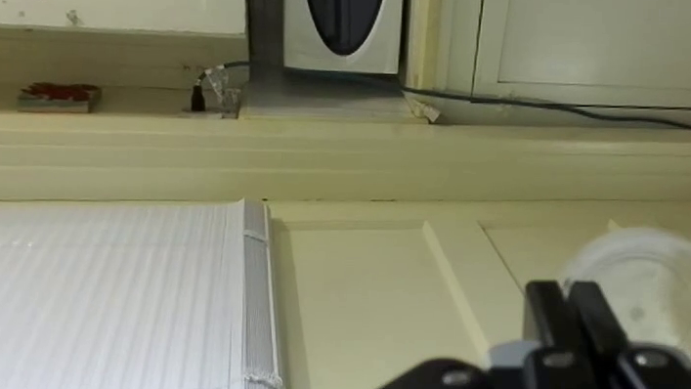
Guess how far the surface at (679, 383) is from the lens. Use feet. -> about 0.4 feet
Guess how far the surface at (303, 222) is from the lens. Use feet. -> about 4.5 feet
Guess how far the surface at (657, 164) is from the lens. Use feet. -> about 4.9 feet
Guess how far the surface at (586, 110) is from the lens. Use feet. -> about 5.3 feet
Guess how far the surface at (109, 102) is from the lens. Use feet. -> about 5.3 feet
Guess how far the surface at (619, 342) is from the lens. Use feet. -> about 0.4 feet
